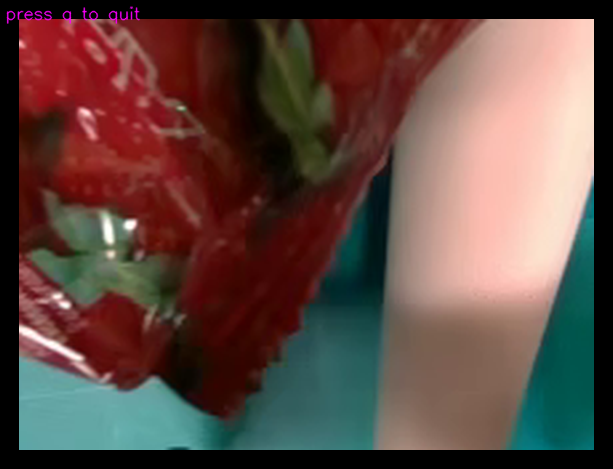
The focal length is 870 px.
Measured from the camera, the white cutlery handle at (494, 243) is 0.084 m away.
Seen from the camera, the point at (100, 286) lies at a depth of 0.071 m.
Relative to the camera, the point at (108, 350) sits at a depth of 0.073 m.
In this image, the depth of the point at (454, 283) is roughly 0.086 m.
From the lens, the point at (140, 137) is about 0.068 m away.
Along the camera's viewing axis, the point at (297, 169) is 0.069 m out.
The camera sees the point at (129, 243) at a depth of 0.070 m.
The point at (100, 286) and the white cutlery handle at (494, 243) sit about 0.037 m from each other.
